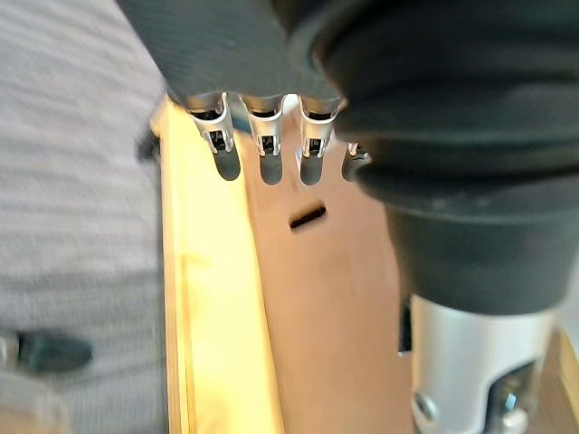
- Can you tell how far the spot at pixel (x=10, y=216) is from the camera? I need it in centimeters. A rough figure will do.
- 44 cm
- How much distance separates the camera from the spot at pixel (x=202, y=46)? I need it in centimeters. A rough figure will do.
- 7 cm
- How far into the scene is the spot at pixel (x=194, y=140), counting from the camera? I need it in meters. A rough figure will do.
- 0.49 m
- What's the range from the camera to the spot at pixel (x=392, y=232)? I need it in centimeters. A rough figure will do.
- 6 cm
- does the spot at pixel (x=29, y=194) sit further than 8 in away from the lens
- yes
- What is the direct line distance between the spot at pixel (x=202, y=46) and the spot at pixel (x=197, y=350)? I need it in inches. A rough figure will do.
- 16 in
